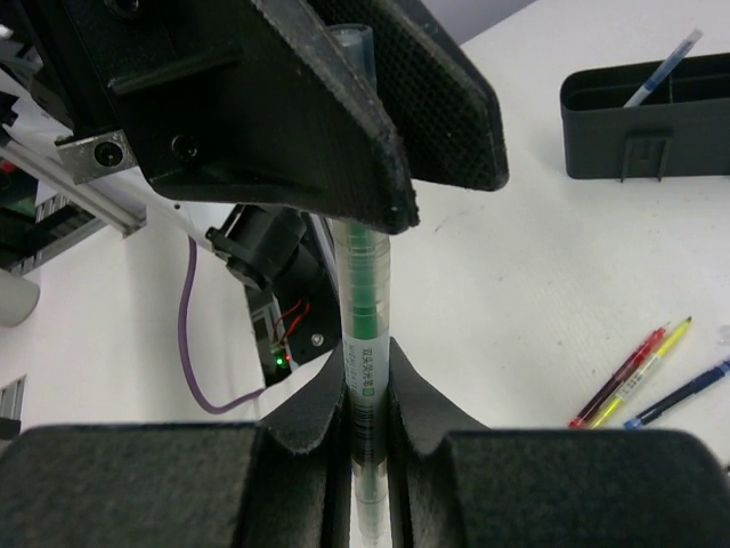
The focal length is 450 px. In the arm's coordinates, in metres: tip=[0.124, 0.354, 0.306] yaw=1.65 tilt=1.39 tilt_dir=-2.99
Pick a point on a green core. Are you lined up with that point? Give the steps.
Green core: at (367, 297)
Going straight down, the gripper lands at: (369, 334)
Gap right in the image: about 0.023 m
Gap up in the image: about -0.016 m, ignoring height (the point only appears above the landing spot because of the viewpoint)
Image right, in the arm's axes = (cos(yaw), sin(yaw)) = (cos(1.65), sin(1.65)) = (-0.079, 0.997)
Image up, in the arm's axes = (-sin(yaw), cos(yaw)) = (-0.997, -0.079)
Move = gap right * image right + gap up * image up = 0.023 * (-0.079, 0.997) + (-0.016) * (-0.997, -0.079) = (0.014, 0.024) m
Goal = tip + move = (0.124, 0.354) + (0.014, 0.024) = (0.138, 0.378) m
Length of the move = sqrt(0.014^2 + 0.024^2) = 0.028 m
Lined up (within 0.02 m)? 0.028 >= 0.02, so no
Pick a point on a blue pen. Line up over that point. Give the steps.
Blue pen: at (682, 391)
Going straight down, the gripper lands at: (369, 334)
Gap right in the image: about 0.149 m
Gap up in the image: about 0.037 m, ignoring height (the point only appears below the landing spot because of the viewpoint)
Image right, in the arm's axes = (cos(yaw), sin(yaw)) = (cos(1.65), sin(1.65)) = (-0.079, 0.997)
Image up, in the arm's axes = (-sin(yaw), cos(yaw)) = (-0.997, -0.079)
Move = gap right * image right + gap up * image up = 0.149 * (-0.079, 0.997) + 0.037 * (-0.997, -0.079) = (-0.049, 0.146) m
Goal = tip + move = (0.124, 0.354) + (-0.049, 0.146) = (0.075, 0.500) m
Length of the move = sqrt((-0.049)^2 + 0.146^2) = 0.154 m
Lined up to begin with (within 0.02 m)? 0.154 >= 0.02, so no
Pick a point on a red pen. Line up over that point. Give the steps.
Red pen: at (622, 376)
Going straight down, the gripper lands at: (369, 334)
Gap right in the image: about 0.110 m
Gap up in the image: about 0.054 m, ignoring height (the point only appears below the landing spot because of the viewpoint)
Image right, in the arm's axes = (cos(yaw), sin(yaw)) = (cos(1.65), sin(1.65)) = (-0.079, 0.997)
Image up, in the arm's axes = (-sin(yaw), cos(yaw)) = (-0.997, -0.079)
Move = gap right * image right + gap up * image up = 0.110 * (-0.079, 0.997) + 0.054 * (-0.997, -0.079) = (-0.063, 0.105) m
Goal = tip + move = (0.124, 0.354) + (-0.063, 0.105) = (0.061, 0.459) m
Length of the move = sqrt((-0.063)^2 + 0.105^2) = 0.122 m
Lined up to begin with (within 0.02 m)? 0.122 >= 0.02, so no
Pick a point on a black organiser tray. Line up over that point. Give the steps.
Black organiser tray: at (639, 130)
Going straight down, the gripper lands at: (369, 334)
Gap right in the image: about 0.165 m
Gap up in the image: about 0.250 m
Image right, in the arm's axes = (cos(yaw), sin(yaw)) = (cos(1.65), sin(1.65)) = (-0.079, 0.997)
Image up, in the arm's axes = (-sin(yaw), cos(yaw)) = (-0.997, -0.079)
Move = gap right * image right + gap up * image up = 0.165 * (-0.079, 0.997) + 0.250 * (-0.997, -0.079) = (-0.262, 0.145) m
Goal = tip + move = (0.124, 0.354) + (-0.262, 0.145) = (-0.138, 0.499) m
Length of the move = sqrt((-0.262)^2 + 0.145^2) = 0.299 m
Lined up to begin with (within 0.02 m)? 0.299 >= 0.02, so no
